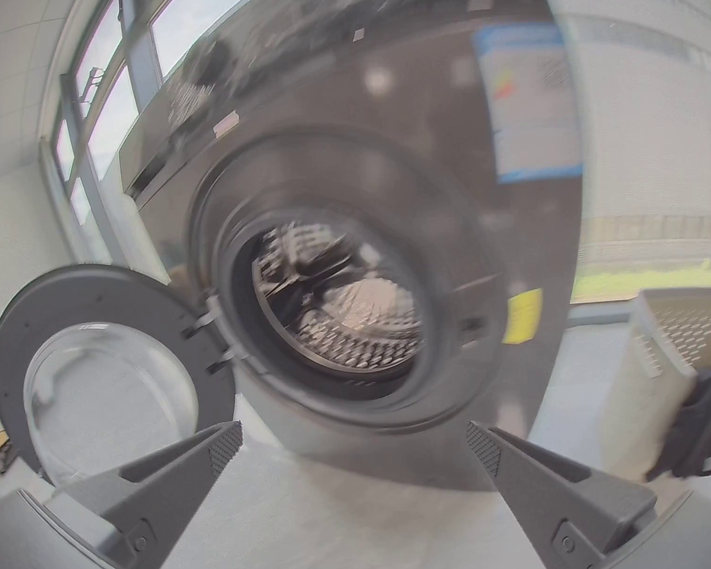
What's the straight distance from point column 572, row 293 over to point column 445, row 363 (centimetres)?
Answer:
15.2
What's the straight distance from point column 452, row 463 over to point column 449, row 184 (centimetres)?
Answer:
43.9
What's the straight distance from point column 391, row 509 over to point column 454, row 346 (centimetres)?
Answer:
46.8
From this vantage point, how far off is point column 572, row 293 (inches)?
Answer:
6.9
